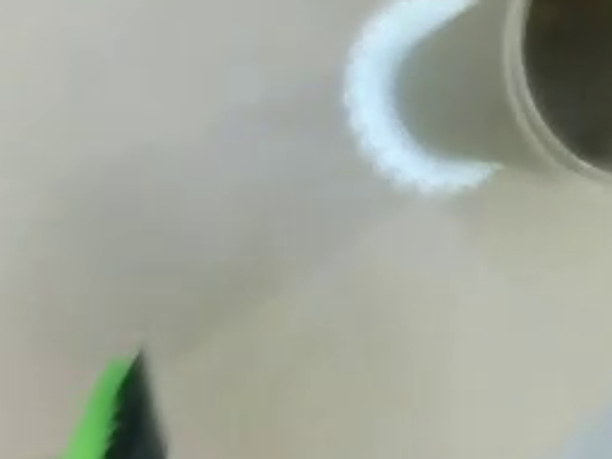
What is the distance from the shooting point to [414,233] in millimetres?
415

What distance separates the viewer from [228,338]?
0.40m

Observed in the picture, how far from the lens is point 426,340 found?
42.1cm

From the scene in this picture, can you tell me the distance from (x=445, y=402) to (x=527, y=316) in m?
0.06

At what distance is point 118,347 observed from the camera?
1.280 ft

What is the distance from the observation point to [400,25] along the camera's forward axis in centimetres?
40.5

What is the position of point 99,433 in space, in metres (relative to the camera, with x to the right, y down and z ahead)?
(-0.029, 0.029, 0.116)

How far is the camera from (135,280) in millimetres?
389

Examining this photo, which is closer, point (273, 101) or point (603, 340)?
point (273, 101)

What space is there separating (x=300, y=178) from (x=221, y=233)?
45 mm

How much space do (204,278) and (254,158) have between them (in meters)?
0.06

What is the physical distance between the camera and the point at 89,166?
381 mm

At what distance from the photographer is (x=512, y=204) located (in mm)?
424

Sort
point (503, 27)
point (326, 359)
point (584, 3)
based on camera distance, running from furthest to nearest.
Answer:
point (326, 359) > point (584, 3) > point (503, 27)

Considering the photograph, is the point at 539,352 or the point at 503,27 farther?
the point at 539,352

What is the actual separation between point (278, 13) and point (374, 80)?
55 millimetres

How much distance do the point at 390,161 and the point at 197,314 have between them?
11.6cm

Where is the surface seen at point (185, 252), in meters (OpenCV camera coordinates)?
(-0.055, 0.011, 0.393)

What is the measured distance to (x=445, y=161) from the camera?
411mm

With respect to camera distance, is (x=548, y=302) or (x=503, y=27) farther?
(x=548, y=302)

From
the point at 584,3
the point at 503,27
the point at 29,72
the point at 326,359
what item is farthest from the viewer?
the point at 326,359

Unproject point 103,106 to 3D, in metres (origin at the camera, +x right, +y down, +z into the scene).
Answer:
(-0.091, -0.054, 0.380)

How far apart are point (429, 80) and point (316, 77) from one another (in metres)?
0.07
